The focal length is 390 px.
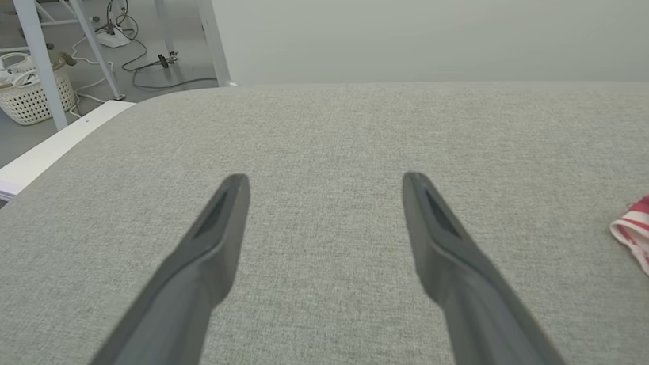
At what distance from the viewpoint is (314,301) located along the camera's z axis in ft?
0.696

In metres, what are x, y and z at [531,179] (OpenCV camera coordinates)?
(0.139, -0.003, 0.264)

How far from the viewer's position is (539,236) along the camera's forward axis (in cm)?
22.7

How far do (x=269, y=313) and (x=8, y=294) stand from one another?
0.175m

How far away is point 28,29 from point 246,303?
1.060 meters

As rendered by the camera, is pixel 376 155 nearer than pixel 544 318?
No

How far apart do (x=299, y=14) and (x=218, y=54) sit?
0.605ft

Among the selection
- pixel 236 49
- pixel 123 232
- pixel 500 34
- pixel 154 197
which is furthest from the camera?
pixel 236 49

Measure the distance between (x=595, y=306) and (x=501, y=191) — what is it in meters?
0.086

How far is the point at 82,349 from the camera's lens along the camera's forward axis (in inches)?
8.10

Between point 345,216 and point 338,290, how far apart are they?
55mm

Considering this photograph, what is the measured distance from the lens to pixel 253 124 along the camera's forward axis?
365 millimetres

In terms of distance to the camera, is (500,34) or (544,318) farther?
(500,34)

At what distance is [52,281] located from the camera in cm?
24.3

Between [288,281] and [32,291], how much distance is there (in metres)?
0.166

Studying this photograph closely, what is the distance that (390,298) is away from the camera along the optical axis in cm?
20.9

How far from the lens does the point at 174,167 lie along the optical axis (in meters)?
0.324

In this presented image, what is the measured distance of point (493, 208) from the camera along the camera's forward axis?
0.248 metres

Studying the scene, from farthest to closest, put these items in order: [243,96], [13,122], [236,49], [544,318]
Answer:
1. [13,122]
2. [236,49]
3. [243,96]
4. [544,318]

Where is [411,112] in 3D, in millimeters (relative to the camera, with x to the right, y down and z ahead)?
(80, -64, 352)

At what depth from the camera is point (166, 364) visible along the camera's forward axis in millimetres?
62

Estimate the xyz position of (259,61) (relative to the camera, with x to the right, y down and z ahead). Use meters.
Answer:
(-0.119, -0.225, 0.699)

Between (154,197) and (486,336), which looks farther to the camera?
(154,197)
